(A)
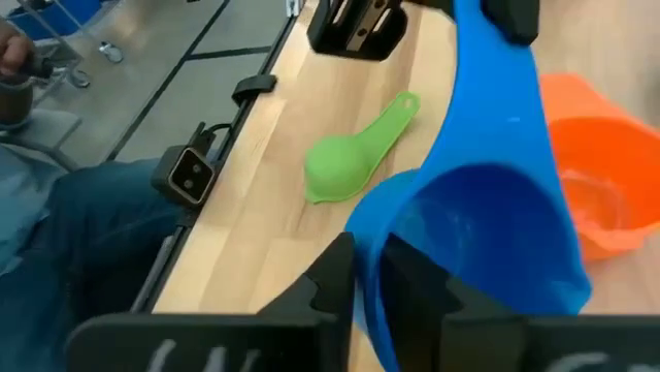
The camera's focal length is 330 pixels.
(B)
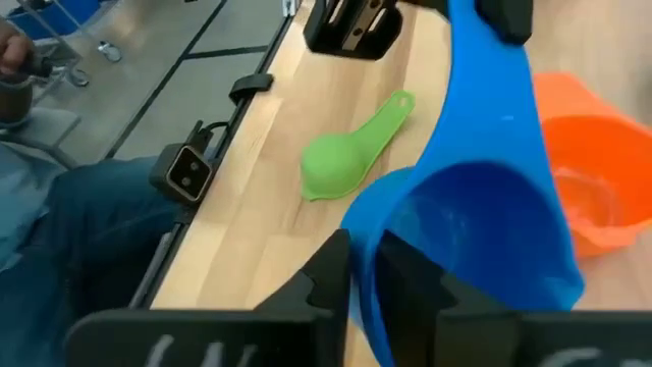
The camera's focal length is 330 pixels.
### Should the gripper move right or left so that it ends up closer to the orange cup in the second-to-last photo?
Right

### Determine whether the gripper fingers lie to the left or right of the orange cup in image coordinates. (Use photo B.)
Left

